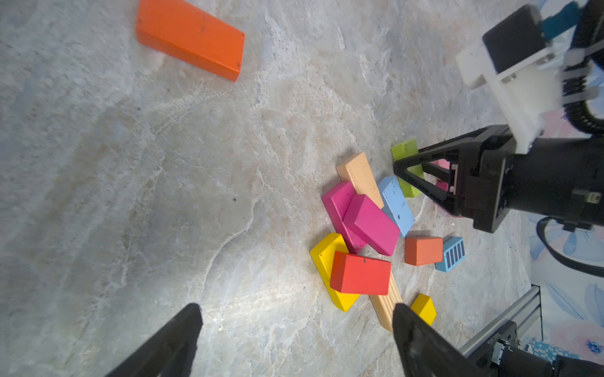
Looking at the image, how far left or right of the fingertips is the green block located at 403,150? right by 12.3cm
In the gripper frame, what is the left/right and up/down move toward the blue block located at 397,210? right by 11.1cm, then down by 3.4cm
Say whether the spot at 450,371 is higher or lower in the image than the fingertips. lower
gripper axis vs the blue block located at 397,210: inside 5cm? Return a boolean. false
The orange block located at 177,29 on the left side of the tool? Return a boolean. true
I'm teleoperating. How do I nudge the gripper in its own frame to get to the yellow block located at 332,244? right by 3.1cm, then down by 3.4cm, then forward by 8.4cm
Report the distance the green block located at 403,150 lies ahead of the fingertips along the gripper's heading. ~17.5cm
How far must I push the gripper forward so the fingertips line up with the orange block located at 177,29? ~9.7cm
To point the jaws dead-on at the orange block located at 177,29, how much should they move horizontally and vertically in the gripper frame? left by 7.4cm, then up by 11.3cm
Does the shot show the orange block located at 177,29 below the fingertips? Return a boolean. false
